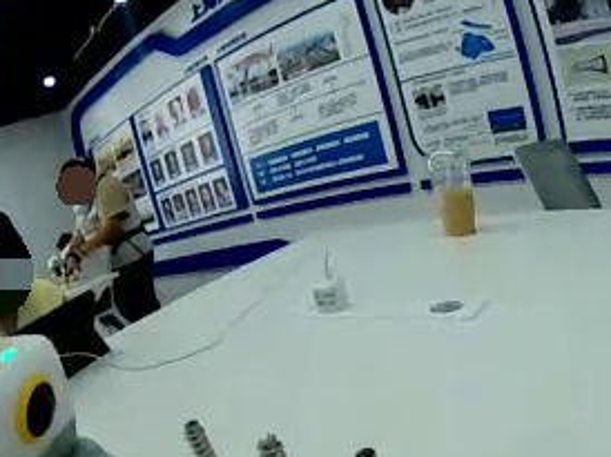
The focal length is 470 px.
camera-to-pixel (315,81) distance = 2.67 m
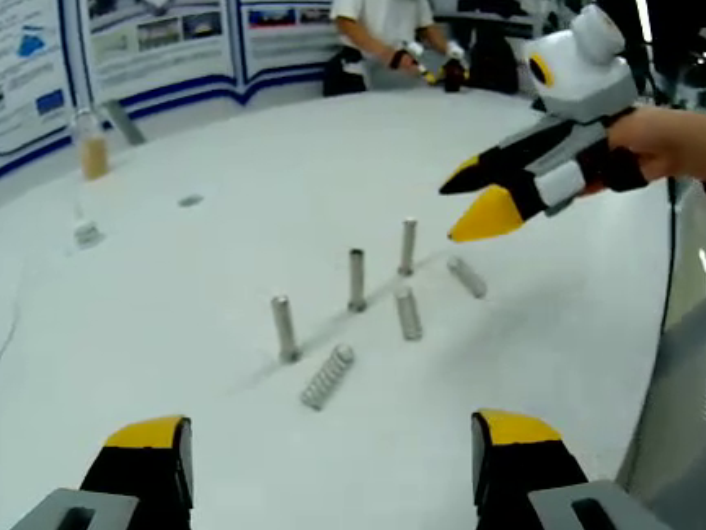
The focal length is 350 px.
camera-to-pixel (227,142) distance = 0.76 m
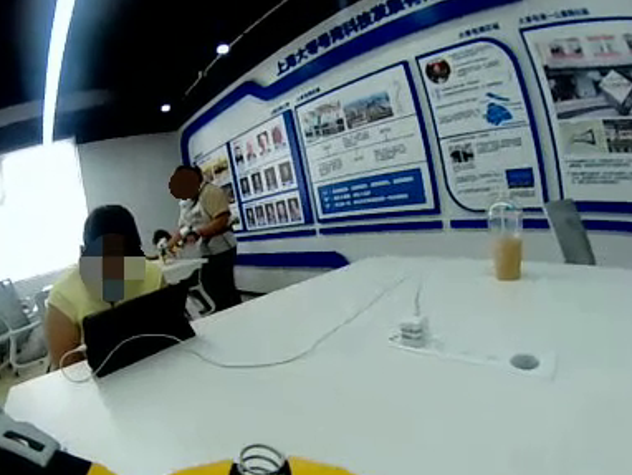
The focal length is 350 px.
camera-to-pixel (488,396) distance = 0.32 m
